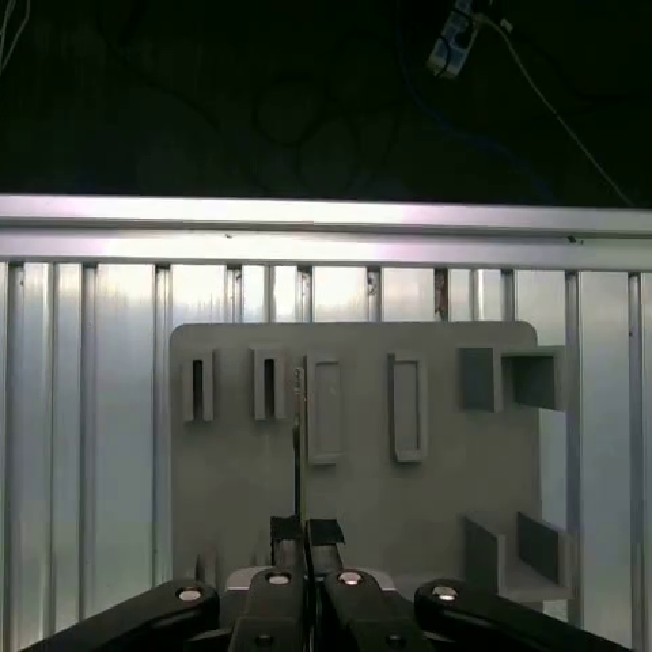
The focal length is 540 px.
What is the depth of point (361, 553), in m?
0.294
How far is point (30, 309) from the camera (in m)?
0.294
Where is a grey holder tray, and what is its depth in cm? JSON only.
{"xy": [423, 414], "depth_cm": 28.8}
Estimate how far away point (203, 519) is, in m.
0.290
